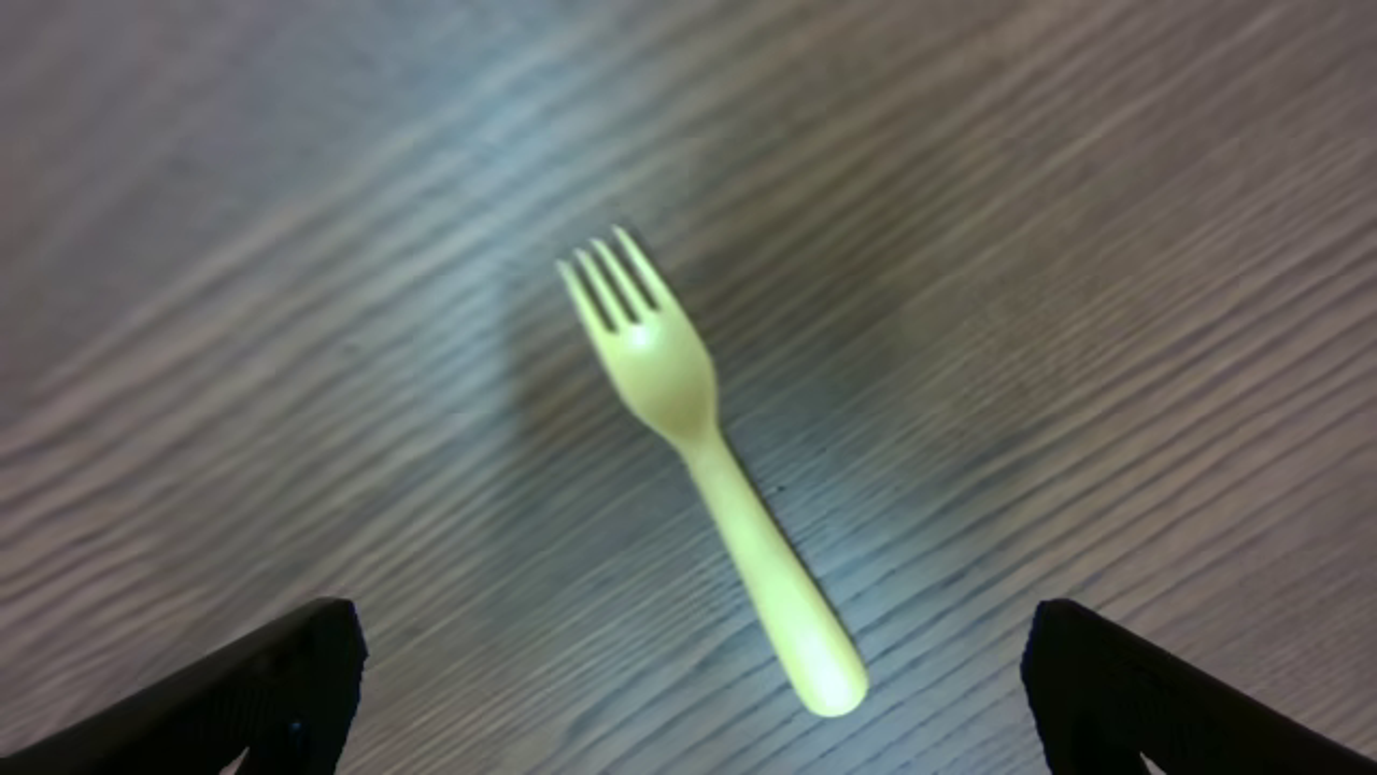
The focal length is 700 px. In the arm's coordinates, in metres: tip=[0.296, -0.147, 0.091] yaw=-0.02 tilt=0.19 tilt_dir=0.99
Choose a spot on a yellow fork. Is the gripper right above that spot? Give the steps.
Yellow fork: pixel (652, 354)
Spot straight below the gripper: (648, 422)
Offset right in the picture ≈ 0.002 m
Offset up in the picture ≈ 0.018 m
Picture right, in the arm's axes = (cos(yaw), sin(yaw)) = (cos(-0.02), sin(-0.02)) = (1.000, -0.020)
Picture up, in the arm's axes = (-sin(yaw), cos(yaw)) = (0.020, 1.000)
Move = offset right * picture right + offset up * picture up = 0.002 * (1.000, -0.020) + 0.018 * (0.020, 1.000) = (0.002, 0.018) m
New position = tip + move = (0.296, -0.147) + (0.002, 0.018) = (0.298, -0.129) m
Distance to move = sqrt(0.002^2 + 0.018^2) = 0.018 m
Lined up (within 0.02 m)? 0.018 < 0.02, so yes
